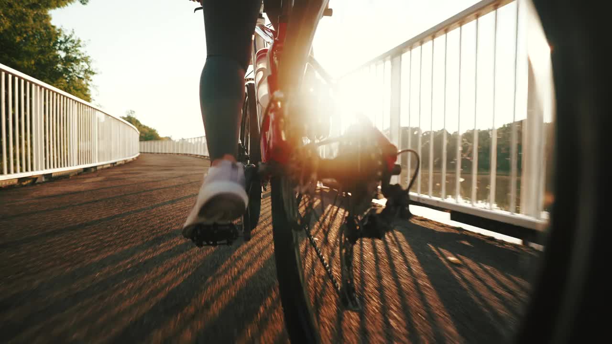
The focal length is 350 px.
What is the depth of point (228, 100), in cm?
71.4
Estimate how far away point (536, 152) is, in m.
1.309
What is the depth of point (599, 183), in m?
0.304
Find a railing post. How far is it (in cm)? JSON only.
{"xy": [395, 102], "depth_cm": 214.0}
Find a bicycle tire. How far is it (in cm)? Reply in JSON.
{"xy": [290, 269], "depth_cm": 65.1}
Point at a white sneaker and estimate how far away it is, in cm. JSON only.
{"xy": [219, 197], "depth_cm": 61.4}
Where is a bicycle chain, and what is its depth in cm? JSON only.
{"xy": [322, 259], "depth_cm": 70.3}
